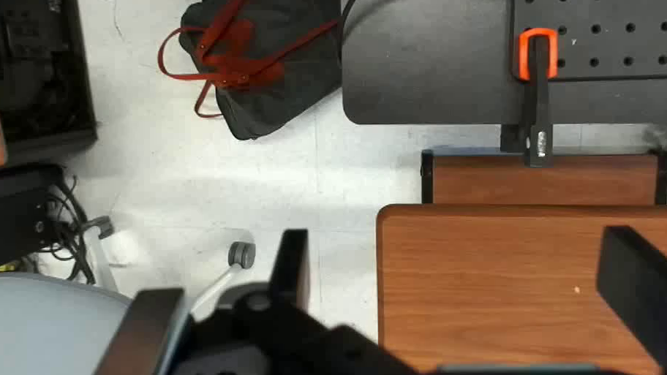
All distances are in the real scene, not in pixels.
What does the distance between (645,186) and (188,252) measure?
114.0cm

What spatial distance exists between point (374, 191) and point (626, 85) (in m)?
0.916

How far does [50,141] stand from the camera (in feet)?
4.066

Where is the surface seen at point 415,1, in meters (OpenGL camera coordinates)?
(0.067, 0.152, -0.433)

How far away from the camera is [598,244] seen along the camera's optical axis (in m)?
0.497

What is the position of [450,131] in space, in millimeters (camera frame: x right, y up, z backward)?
(273, 130, -1239)

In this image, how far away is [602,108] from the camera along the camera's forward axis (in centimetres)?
41.9

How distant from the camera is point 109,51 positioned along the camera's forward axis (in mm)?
1350

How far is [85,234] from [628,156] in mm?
1230

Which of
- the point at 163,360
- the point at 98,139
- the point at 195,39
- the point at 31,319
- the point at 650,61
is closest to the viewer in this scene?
the point at 163,360

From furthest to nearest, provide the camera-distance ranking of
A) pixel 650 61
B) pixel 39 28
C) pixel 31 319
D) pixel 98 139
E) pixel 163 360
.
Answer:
1. pixel 98 139
2. pixel 39 28
3. pixel 31 319
4. pixel 650 61
5. pixel 163 360

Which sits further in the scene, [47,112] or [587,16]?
[47,112]

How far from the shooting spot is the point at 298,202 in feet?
4.448

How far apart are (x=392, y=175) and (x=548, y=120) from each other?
89.6 cm

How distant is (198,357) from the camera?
0.110 m

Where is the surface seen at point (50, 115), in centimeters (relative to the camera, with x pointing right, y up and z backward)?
(-63.9, 16.5, -126.0)

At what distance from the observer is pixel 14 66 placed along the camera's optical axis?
1170 mm

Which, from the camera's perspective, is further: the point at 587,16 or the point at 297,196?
the point at 297,196

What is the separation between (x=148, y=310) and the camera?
0.109m

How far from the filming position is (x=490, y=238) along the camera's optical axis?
515 millimetres

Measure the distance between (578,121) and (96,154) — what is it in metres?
1.274

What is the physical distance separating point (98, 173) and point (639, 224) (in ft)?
4.258
